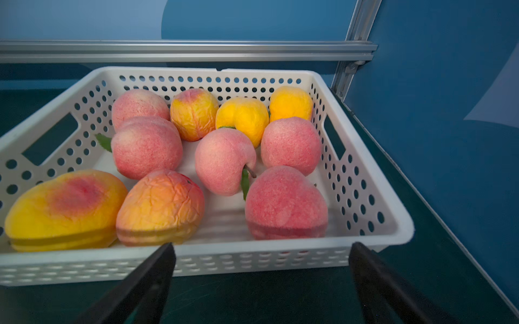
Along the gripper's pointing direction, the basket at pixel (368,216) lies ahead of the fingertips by 0.056 metres.
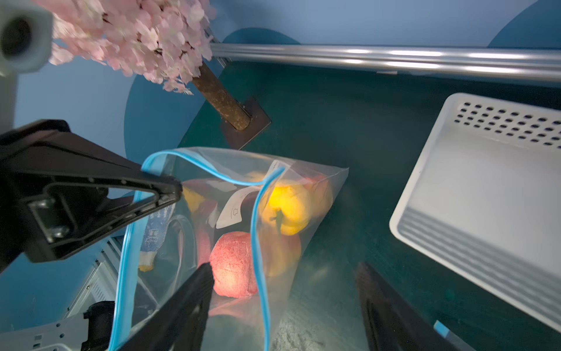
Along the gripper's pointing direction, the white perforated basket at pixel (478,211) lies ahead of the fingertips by 0.202 metres.
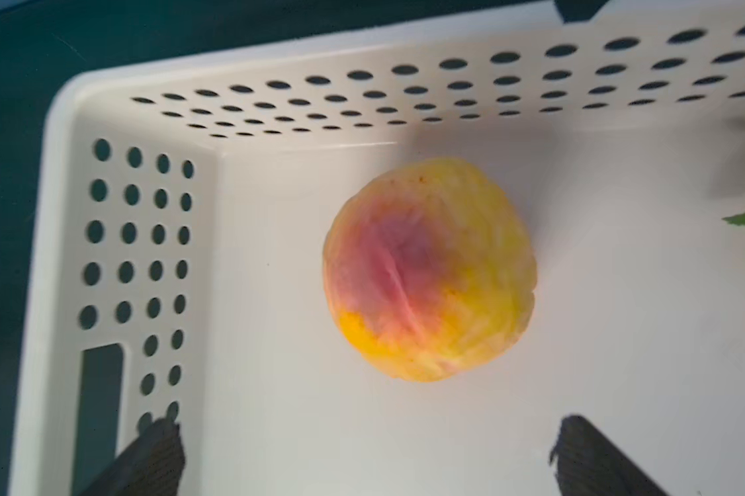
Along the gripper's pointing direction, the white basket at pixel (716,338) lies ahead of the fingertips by 0.057 metres.
